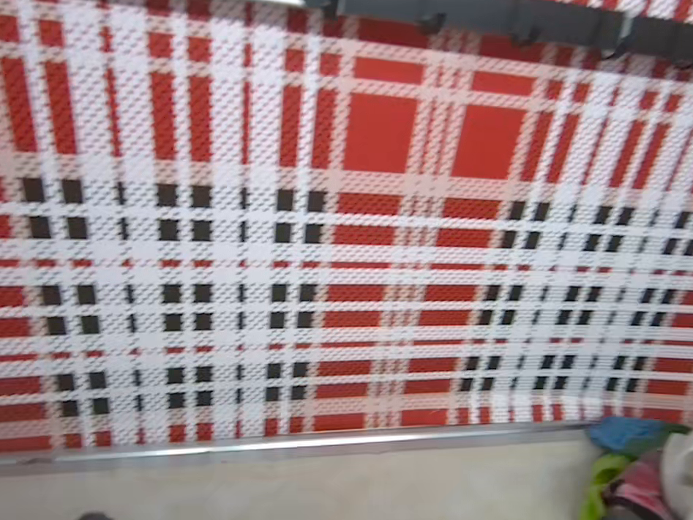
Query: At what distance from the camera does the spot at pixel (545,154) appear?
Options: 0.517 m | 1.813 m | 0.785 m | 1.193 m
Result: 0.517 m
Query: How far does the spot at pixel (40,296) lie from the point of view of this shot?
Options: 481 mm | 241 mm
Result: 481 mm
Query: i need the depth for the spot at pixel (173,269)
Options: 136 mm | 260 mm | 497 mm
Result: 497 mm
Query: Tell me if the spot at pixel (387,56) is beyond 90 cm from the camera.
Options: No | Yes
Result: No
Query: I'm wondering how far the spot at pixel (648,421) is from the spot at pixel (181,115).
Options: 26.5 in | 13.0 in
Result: 26.5 in
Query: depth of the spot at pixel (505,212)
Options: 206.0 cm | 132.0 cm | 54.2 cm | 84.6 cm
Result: 54.2 cm
